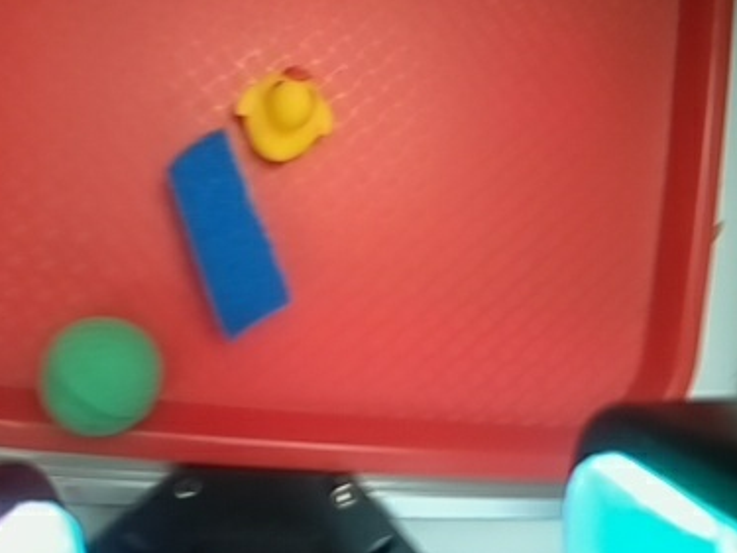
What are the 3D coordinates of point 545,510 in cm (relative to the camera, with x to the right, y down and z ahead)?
(7.9, 10.4, 29.5)

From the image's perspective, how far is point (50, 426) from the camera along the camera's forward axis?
222mm

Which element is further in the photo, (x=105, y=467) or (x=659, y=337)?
(x=659, y=337)

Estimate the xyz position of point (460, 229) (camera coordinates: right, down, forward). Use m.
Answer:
(0.038, -0.019, 0.271)

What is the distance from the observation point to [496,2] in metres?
0.266

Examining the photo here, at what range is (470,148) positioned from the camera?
0.269 meters

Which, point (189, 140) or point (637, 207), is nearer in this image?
point (189, 140)

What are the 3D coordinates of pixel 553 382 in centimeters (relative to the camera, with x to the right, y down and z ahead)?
(8.1, 4.6, 28.9)

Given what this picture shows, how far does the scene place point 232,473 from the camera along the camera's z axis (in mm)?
243

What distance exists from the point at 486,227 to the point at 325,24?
105 mm

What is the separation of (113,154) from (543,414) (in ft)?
0.684

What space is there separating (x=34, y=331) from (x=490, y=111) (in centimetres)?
20.0

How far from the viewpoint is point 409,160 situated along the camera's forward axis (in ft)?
0.863

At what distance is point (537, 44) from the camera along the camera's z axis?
0.272 m

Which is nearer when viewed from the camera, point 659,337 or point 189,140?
point 189,140

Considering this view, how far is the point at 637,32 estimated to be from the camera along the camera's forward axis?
0.284m

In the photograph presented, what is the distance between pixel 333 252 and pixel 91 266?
92mm

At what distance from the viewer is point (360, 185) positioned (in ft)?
0.849

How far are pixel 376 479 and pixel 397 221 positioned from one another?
10.5 centimetres

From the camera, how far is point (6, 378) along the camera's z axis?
0.233 meters

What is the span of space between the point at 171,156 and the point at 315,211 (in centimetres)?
5.9
